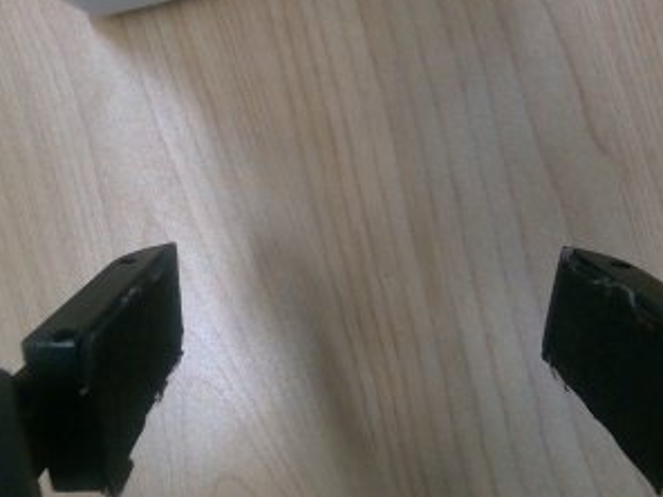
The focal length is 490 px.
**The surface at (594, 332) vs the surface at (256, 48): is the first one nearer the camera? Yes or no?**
Yes.

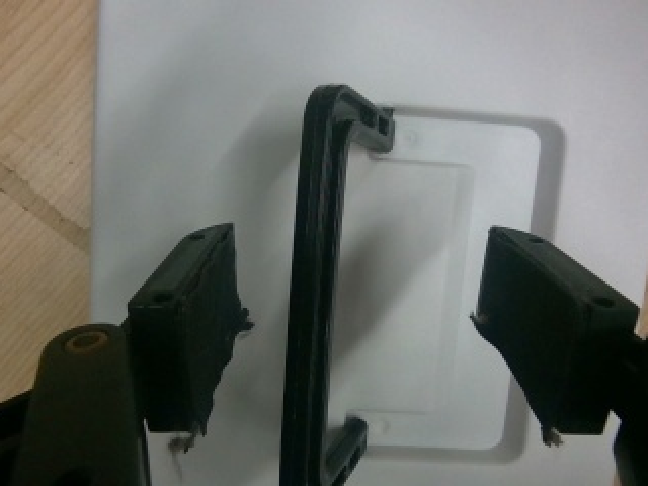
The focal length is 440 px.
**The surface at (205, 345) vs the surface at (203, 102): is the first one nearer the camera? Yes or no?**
Yes.

